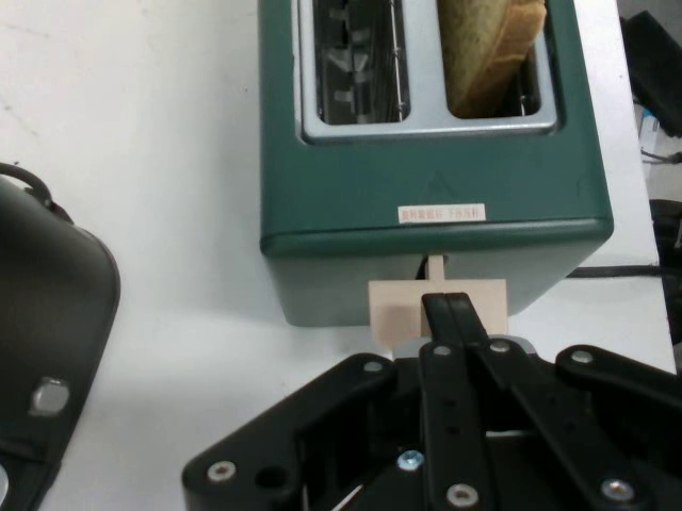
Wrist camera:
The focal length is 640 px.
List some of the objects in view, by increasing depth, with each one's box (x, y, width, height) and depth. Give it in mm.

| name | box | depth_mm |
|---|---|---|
| green toaster | [259, 0, 354, 327] | 226 |
| bread slice | [438, 0, 109, 118] | 248 |

